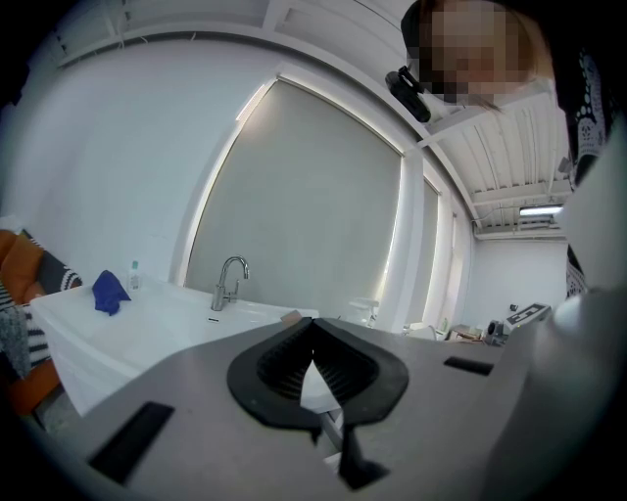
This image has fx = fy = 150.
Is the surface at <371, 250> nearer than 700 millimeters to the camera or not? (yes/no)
no
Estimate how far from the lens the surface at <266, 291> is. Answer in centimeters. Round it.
About 89 centimeters.
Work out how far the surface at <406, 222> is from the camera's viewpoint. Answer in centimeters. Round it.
The depth is 137 centimeters.
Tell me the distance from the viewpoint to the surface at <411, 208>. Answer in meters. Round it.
1.35 meters or so.
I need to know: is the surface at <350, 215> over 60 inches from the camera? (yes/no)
no
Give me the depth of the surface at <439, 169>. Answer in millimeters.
I'd estimate 1666 millimeters.
